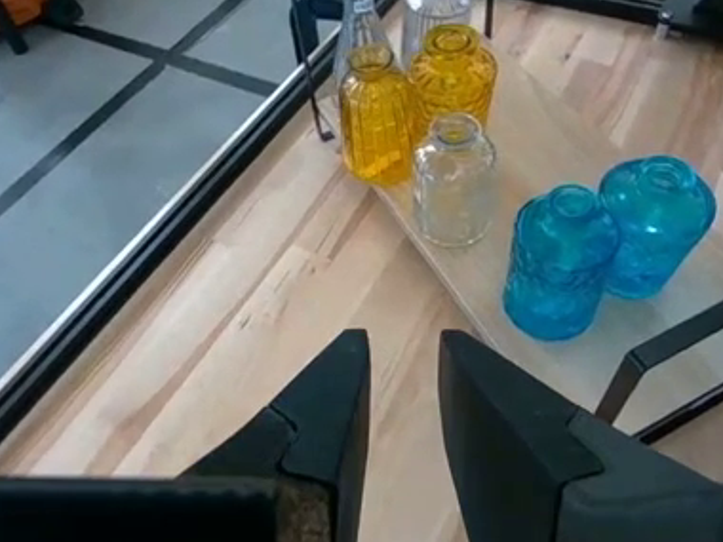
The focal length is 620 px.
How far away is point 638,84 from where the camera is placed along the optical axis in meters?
0.635

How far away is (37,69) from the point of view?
224.3 centimetres

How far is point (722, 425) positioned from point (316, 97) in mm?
482

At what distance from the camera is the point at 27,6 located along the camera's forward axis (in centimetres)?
227.1

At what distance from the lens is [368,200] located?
576 millimetres

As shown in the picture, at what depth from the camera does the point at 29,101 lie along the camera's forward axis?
2.129m

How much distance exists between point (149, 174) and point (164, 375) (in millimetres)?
1499

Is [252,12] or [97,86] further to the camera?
[252,12]

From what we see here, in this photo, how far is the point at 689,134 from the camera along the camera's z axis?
0.587m

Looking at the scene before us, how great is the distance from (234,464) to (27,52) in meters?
2.731

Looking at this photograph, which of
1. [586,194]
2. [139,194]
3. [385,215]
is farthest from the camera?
[139,194]

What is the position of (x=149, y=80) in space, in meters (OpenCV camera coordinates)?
(-0.746, -0.669, 2.130)

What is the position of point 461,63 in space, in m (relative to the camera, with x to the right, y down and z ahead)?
(0.076, -0.159, 0.468)

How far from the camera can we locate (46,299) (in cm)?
161.0

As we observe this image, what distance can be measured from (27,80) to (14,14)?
289 mm

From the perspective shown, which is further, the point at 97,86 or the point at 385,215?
the point at 97,86

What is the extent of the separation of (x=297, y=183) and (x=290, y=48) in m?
1.736

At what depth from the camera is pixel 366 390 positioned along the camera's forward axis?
85mm

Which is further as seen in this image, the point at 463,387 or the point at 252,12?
the point at 252,12

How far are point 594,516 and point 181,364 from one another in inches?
18.51

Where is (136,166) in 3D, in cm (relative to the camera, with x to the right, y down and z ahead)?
(-69.7, -32.4, 188.3)

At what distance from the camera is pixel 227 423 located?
45.9 centimetres

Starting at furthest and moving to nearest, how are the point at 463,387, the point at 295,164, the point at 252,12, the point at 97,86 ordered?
the point at 252,12 → the point at 97,86 → the point at 295,164 → the point at 463,387
